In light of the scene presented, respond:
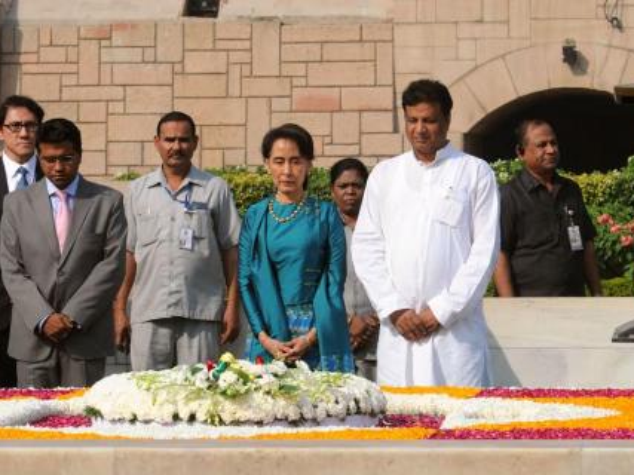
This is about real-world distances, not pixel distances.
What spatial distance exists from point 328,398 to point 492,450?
1.27 m

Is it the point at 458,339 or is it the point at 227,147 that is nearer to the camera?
the point at 458,339

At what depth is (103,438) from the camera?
26.4ft

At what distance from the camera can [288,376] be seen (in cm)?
877

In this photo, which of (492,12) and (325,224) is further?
(492,12)

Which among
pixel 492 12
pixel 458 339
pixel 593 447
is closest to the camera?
pixel 593 447

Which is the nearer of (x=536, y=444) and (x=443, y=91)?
(x=536, y=444)

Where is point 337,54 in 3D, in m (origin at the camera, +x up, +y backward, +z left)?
(1.68, -22.24, -0.19)

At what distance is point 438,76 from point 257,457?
14.7 meters

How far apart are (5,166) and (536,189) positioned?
285cm

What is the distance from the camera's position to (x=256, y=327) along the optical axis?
35.1 feet

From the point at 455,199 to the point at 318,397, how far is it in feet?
7.72

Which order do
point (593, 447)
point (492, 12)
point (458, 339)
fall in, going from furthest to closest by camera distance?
1. point (492, 12)
2. point (458, 339)
3. point (593, 447)

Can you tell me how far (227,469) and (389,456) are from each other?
50 cm

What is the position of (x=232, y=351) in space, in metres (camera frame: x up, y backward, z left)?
(-0.56, -12.03, 0.42)

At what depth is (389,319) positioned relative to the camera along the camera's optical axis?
1070 cm

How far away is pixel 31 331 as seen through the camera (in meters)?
11.0

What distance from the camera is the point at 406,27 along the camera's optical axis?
22.0 m

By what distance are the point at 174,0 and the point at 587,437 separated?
15.1m

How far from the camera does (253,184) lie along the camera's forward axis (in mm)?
19388

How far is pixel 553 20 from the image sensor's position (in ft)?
71.8

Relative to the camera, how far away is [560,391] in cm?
965

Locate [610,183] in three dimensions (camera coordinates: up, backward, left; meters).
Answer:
(0.41, -18.23, -2.21)
